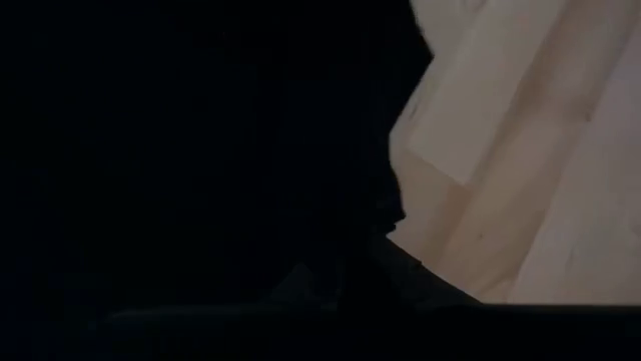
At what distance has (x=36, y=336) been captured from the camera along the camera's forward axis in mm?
139

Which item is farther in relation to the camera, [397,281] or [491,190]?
[491,190]

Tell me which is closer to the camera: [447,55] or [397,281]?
[397,281]

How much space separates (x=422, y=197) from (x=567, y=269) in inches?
3.90

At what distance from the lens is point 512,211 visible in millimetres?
181

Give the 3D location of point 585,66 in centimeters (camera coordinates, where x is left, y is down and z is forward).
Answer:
(-16.0, -7.1, 19.6)

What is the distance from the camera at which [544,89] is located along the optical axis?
190 mm

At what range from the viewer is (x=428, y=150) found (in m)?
0.174

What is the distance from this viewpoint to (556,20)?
194 millimetres

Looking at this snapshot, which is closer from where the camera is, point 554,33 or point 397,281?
point 397,281

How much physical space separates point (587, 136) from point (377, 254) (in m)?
0.190

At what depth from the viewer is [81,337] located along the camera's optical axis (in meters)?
0.142

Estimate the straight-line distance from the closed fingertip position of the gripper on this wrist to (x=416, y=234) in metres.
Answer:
0.072

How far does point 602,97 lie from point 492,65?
0.077 meters

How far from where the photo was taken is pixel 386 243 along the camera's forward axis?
8.8cm

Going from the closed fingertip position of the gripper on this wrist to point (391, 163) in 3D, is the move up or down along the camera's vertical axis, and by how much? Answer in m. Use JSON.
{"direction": "up", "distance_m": 0.029}

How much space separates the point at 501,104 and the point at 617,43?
0.095 m

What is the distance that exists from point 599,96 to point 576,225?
0.081 metres

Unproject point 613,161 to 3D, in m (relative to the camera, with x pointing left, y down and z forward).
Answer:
(-0.177, -0.013, 0.196)

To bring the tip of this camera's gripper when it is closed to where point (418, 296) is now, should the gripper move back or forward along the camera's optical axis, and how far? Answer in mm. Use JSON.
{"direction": "back", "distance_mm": 49}

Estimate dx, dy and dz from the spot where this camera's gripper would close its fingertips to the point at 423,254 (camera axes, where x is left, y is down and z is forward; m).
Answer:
(-0.042, 0.018, 0.061)

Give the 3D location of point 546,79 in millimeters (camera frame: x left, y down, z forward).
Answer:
(-132, -62, 190)

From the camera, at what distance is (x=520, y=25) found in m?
0.189

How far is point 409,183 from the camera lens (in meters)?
0.171

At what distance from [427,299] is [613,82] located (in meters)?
0.229
